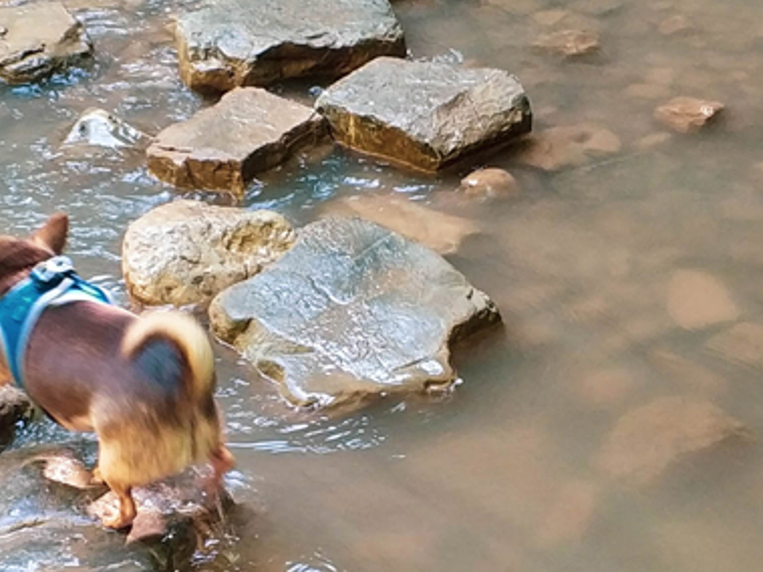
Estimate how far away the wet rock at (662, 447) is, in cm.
355.1
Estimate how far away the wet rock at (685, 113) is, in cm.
484.0
